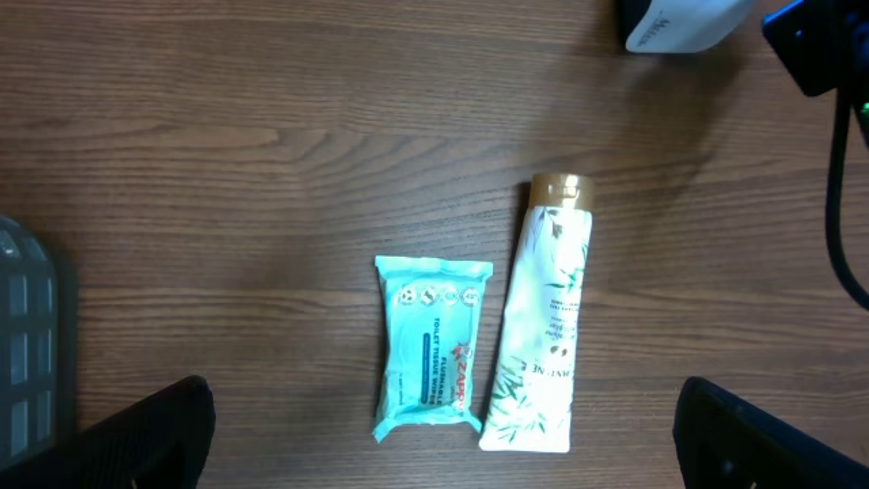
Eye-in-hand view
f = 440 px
- How should I move, left or right, to get my gripper in line with the tube at 532,389?
- right
- How much space is there between your fingertips and the packet at 432,287, in centimeters?
- 22.4cm
- How far forward until the jaws are level with the tube at 532,389, in centimeters?
- 16.8cm
